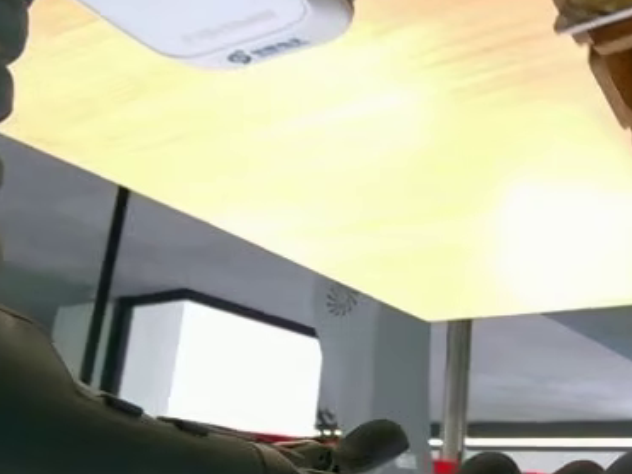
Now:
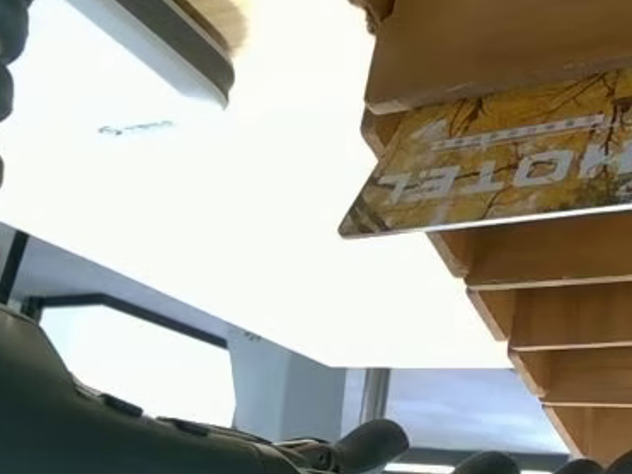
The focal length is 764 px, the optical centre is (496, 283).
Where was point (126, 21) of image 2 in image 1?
out of view
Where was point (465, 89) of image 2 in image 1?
out of view
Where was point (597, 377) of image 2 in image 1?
out of view
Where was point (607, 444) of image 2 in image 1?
out of view
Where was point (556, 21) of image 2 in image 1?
out of view
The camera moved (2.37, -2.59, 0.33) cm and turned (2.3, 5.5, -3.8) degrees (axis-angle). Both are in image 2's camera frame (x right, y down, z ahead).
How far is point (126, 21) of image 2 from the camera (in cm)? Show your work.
Same point in image 1: out of view, so can't triangulate
Depth by eye ≈ 22.7 cm
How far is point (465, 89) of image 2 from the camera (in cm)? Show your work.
Same point in image 1: out of view, so can't triangulate
Depth by eye ≈ 12.9 cm
